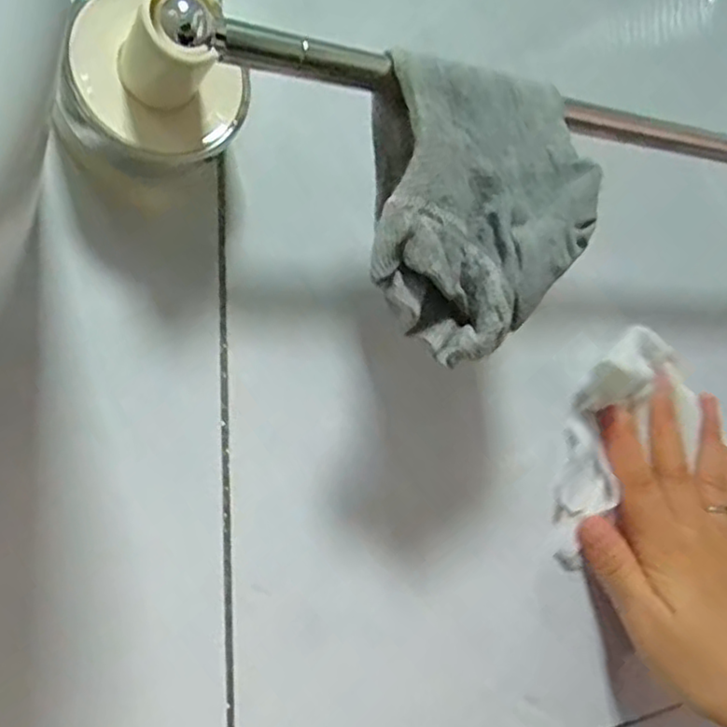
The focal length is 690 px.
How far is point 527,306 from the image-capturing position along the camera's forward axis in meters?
0.22

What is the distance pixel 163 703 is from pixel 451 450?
0.487 feet

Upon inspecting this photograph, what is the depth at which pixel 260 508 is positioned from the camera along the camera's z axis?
0.854ft

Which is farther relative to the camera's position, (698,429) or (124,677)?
(698,429)

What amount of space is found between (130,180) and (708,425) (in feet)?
0.95

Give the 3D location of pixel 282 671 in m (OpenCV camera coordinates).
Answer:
(-0.030, 0.116, 0.260)

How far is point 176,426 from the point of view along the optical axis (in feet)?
0.81

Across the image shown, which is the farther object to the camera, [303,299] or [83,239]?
[303,299]

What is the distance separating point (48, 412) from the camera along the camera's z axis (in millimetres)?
227

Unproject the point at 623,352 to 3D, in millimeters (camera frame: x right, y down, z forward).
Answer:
(124, -5, 331)

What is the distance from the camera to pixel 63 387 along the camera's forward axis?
0.23 m

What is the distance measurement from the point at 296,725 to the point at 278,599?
4.8cm

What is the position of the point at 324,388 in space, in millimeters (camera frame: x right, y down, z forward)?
(-15, 10, 273)

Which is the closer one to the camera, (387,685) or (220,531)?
(220,531)

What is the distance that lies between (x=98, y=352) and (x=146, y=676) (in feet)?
0.37

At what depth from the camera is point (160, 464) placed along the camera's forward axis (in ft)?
0.80

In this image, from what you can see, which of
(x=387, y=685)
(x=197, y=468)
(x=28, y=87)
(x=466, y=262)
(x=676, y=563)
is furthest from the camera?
(x=676, y=563)

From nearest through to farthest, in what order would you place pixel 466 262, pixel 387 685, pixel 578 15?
pixel 466 262, pixel 387 685, pixel 578 15

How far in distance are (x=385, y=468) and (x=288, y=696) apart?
0.308 feet

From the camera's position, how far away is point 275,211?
0.27 meters

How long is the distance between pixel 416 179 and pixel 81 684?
0.20 m

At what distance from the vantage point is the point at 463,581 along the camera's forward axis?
0.30 m

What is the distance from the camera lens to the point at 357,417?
28.0 cm
